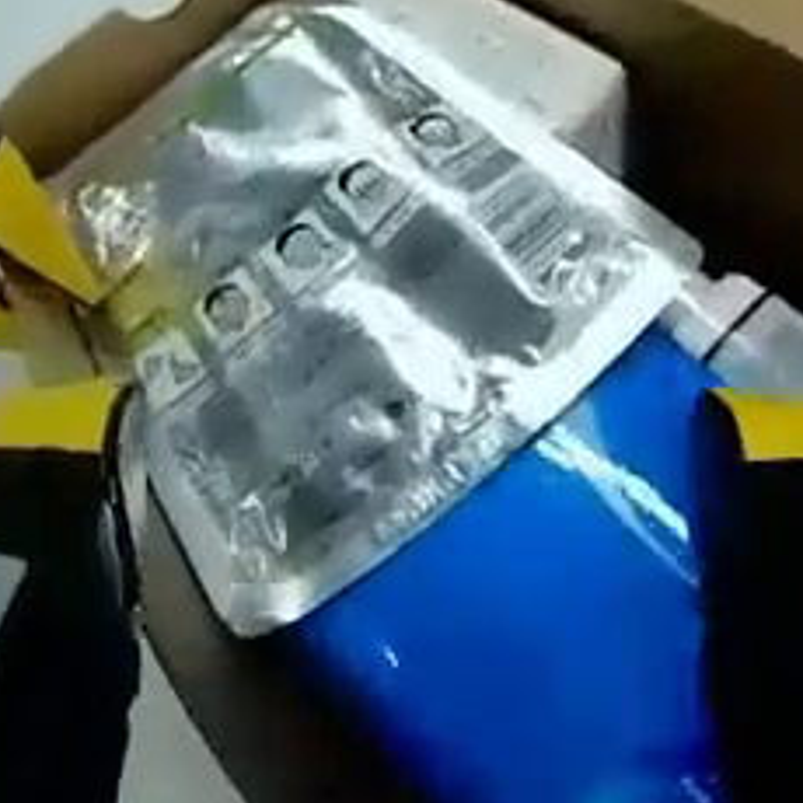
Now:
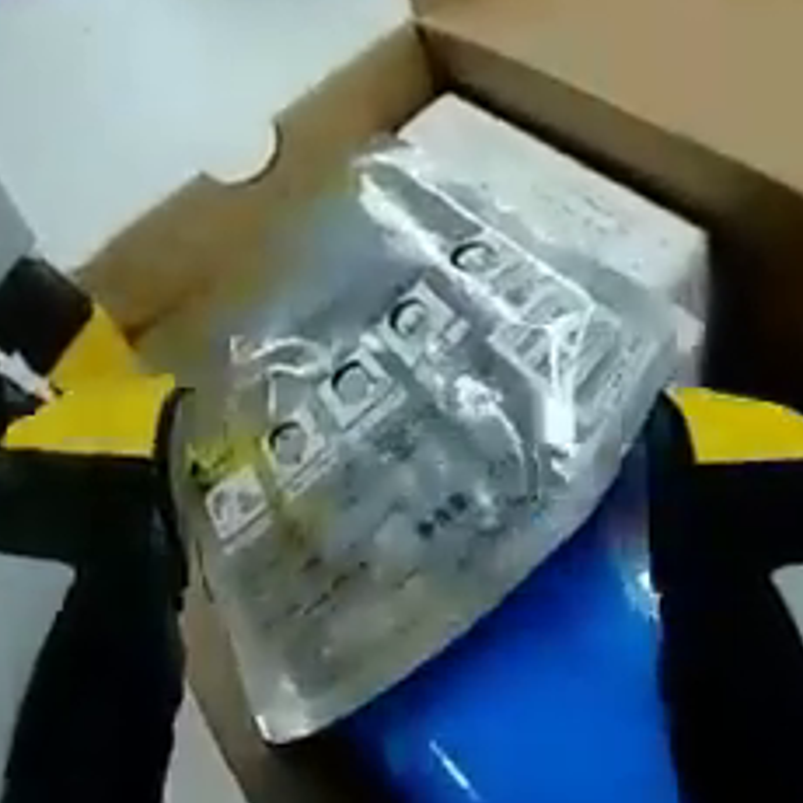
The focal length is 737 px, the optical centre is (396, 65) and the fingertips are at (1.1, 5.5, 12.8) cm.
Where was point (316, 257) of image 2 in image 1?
[246, 105]
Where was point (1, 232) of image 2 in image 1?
out of view
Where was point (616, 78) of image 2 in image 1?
out of view
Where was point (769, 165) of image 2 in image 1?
out of view
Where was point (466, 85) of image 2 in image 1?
out of view
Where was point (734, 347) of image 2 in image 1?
[651, 175]
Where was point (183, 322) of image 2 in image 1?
[96, 158]
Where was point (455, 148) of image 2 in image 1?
out of view
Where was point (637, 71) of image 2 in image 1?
out of view
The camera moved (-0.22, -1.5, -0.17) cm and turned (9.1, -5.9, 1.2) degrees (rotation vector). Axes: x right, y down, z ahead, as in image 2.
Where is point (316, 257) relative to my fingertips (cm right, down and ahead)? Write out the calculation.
Same point in image 1: (246, 105)
Lens distortion: too large to triangulate
Depth ≈ 20.4 cm
Right of the camera ≈ -2.3 cm
Down from the camera ≈ 5.5 cm
From the fingertips = (right, down, depth) - fingertips = (-2.3, 5.5, 20.4) - (1.1, 5.5, 12.8) = (-3.4, 0.0, 7.6) cm
If I closed now, would that point be between the fingertips? no
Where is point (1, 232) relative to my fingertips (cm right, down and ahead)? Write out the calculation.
Same point in image 1: out of view, so can't triangulate
Depth ≈ 15.0 cm
Right of the camera ≈ -9.2 cm
Down from the camera ≈ 3.9 cm
From the fingertips = (right, down, depth) - fingertips = (-9.2, 3.9, 15.0) - (1.1, 5.5, 12.8) = (-10.3, -1.6, 2.2) cm
If I closed now, would that point be between the fingertips? no
